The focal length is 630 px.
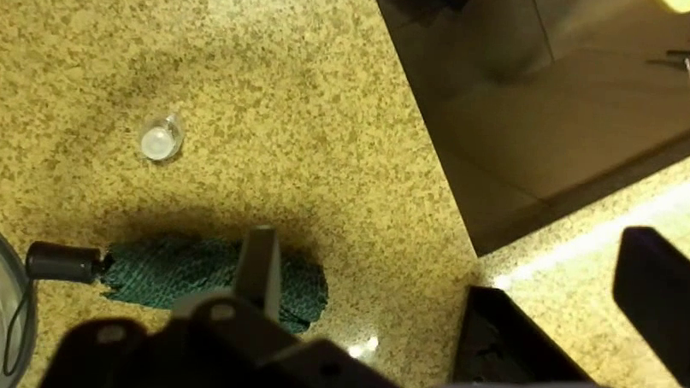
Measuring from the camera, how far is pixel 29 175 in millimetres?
576

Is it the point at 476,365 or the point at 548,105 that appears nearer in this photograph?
the point at 476,365

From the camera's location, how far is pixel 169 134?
20.04 inches

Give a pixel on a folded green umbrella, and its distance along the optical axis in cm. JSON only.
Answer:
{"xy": [170, 271], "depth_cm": 56.4}

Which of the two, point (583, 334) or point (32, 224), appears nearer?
point (32, 224)

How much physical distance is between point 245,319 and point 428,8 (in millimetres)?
1438

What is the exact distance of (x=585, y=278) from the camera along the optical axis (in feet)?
2.318

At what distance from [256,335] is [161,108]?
0.510 meters

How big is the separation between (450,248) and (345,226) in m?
0.118

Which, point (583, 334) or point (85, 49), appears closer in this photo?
point (85, 49)

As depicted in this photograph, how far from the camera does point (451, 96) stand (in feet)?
4.988

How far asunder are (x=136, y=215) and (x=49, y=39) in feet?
0.580

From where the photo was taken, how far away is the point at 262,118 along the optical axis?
60.0 centimetres

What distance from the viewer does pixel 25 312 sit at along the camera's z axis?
0.584 metres

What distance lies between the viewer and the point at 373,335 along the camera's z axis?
0.679 metres

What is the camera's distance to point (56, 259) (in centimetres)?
56.5

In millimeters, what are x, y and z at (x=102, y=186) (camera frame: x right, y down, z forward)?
(-230, -7, 590)

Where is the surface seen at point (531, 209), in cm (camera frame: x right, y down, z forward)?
(22.5, 1.9, 76.2)
